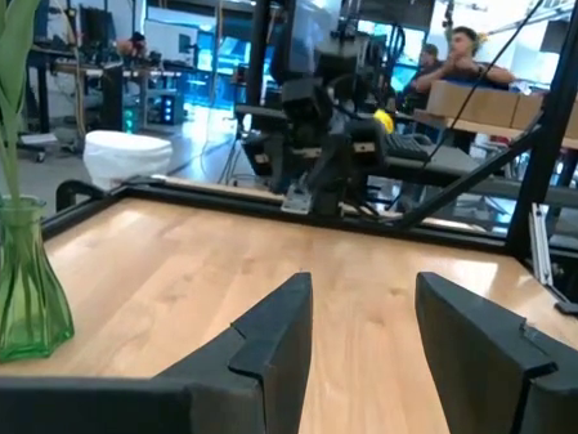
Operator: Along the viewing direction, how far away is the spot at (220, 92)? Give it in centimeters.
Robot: Roughly 527.4 centimeters.
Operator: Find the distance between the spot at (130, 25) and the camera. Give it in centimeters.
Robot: Around 509.9 centimeters.
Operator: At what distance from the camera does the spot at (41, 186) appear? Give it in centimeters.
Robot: It's 360.6 centimeters away.
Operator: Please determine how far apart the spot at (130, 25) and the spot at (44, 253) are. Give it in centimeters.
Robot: Around 550.6 centimeters.
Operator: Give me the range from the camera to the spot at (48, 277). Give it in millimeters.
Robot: 365 millimeters or so.
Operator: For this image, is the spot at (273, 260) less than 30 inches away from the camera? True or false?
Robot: true
